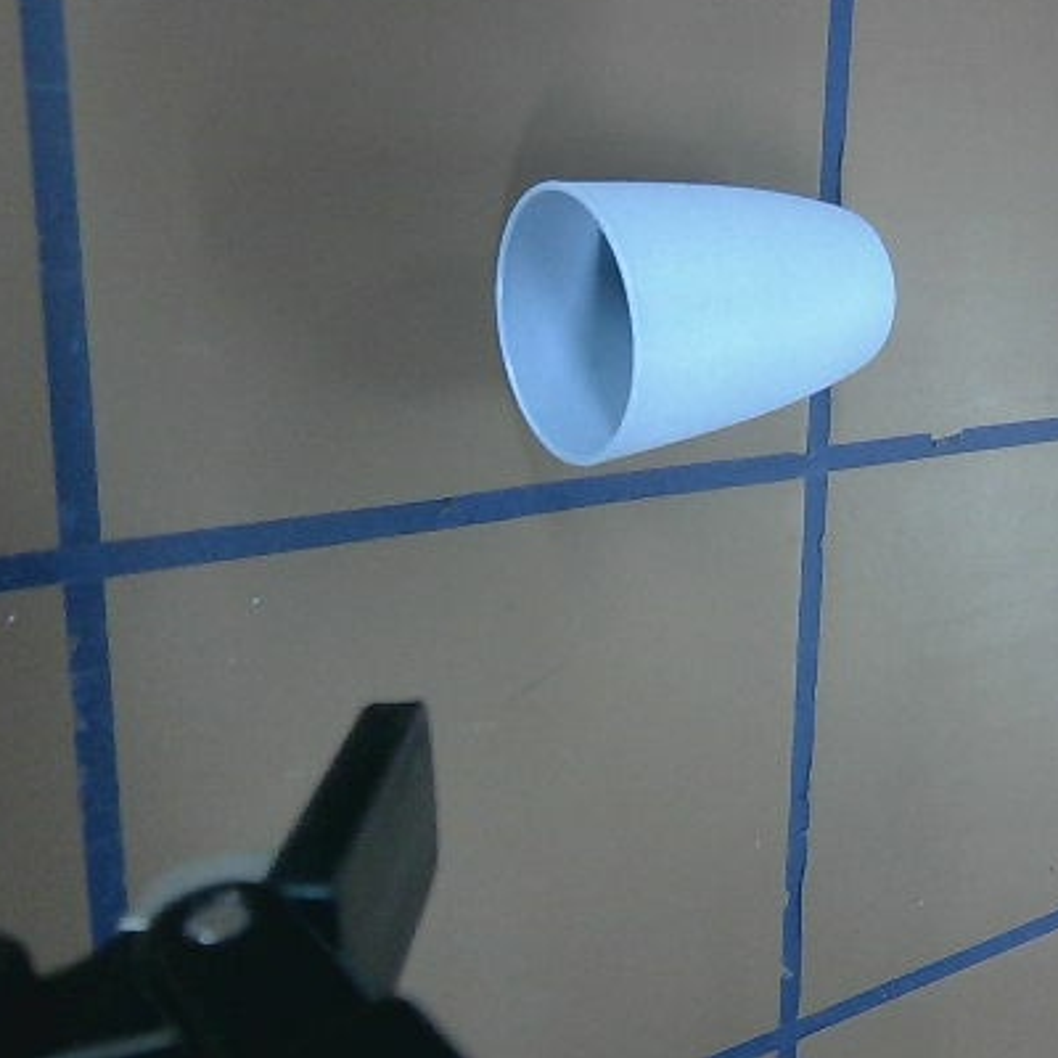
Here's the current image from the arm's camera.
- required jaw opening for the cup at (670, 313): 7.1 centimeters
